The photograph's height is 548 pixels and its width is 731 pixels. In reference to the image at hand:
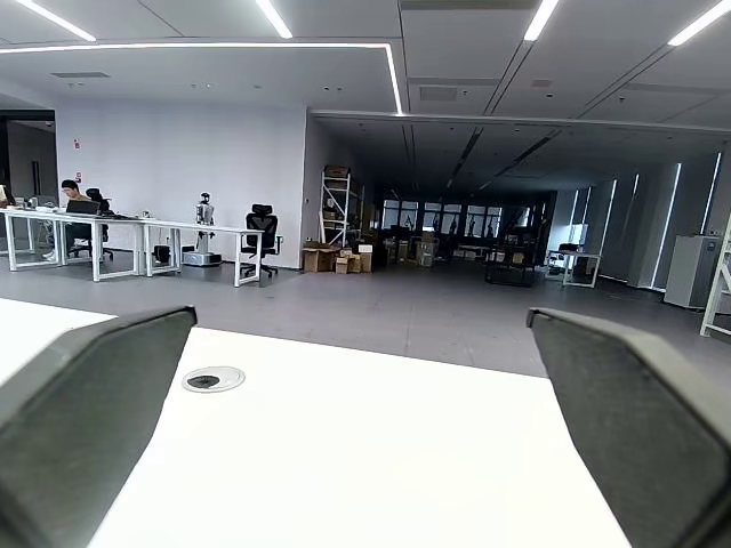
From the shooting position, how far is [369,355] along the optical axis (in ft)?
1.476

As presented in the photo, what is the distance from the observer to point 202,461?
0.235 m

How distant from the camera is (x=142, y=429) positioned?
7.5 cm

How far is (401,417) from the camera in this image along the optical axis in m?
0.313

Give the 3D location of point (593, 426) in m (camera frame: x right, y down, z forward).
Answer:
(0.047, 0.027, 0.071)

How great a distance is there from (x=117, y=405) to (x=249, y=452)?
0.209 metres

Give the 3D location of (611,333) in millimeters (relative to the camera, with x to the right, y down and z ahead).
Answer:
(47, 8, 66)

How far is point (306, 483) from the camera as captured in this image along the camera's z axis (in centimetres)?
22.6

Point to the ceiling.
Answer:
[344,17]

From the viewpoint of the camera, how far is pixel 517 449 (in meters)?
0.280

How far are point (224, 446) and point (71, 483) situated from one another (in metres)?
0.220

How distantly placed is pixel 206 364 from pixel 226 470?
0.594ft

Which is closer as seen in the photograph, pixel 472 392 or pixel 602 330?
pixel 602 330

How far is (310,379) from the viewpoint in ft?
1.217

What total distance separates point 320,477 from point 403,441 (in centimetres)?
7.7

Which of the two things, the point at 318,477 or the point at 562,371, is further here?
the point at 318,477

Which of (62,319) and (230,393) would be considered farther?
(62,319)

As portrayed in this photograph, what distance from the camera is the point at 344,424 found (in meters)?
0.295
